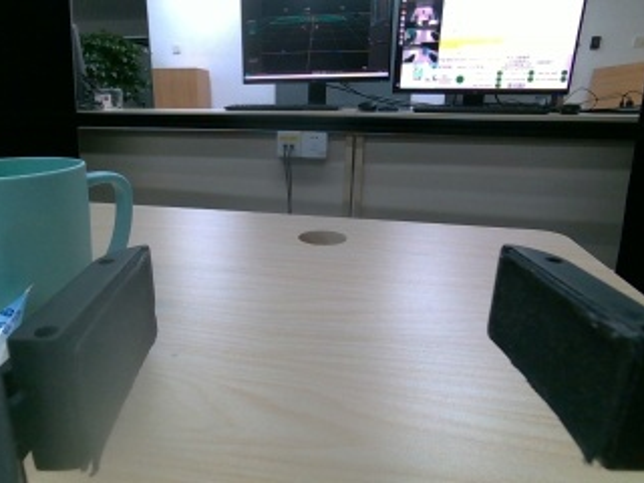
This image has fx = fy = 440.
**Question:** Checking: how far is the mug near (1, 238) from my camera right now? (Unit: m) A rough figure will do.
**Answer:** 0.20 m

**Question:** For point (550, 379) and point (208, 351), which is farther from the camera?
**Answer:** point (208, 351)

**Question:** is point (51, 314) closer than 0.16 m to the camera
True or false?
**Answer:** true

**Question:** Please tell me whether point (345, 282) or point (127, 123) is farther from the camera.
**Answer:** point (127, 123)

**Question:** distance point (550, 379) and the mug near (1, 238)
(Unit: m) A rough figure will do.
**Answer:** 0.23 m

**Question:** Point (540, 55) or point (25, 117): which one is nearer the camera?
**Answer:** point (25, 117)

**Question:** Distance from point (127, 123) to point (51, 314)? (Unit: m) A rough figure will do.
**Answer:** 1.39 m

